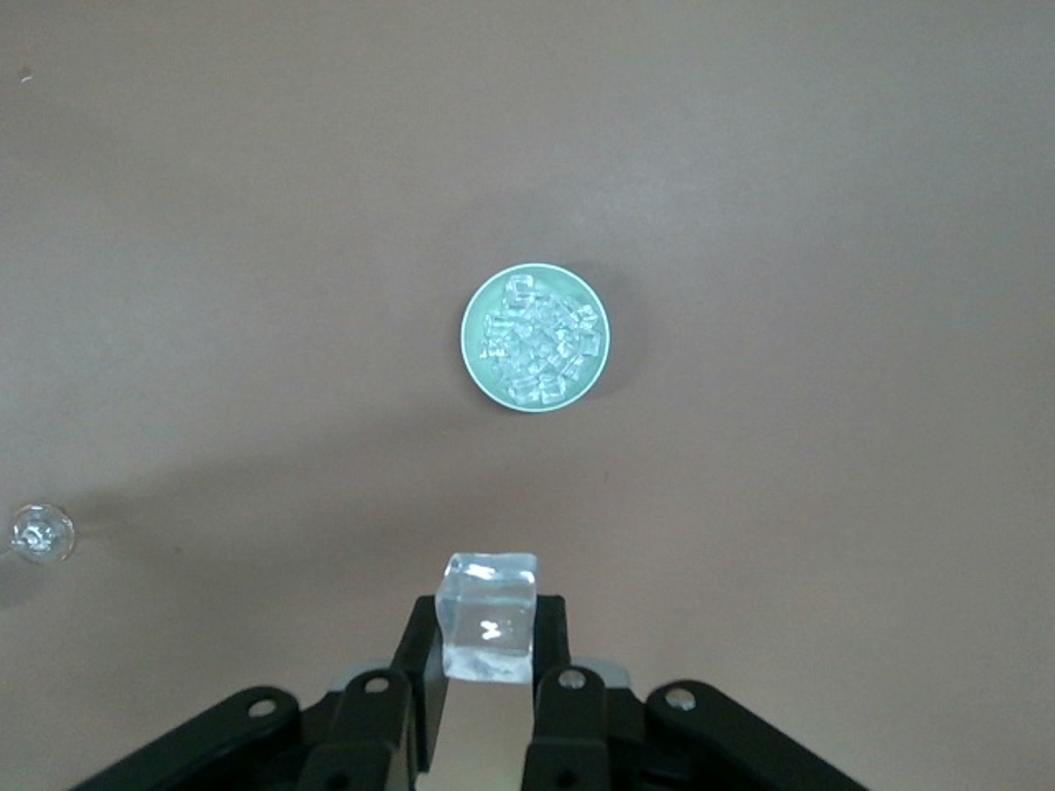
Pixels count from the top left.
the ice seen at <485, 597> width estimate: 1 in.
estimated 3D distance, the ice seen at <485, 597> to the green bowl seen at <566, 284>: 18 in.
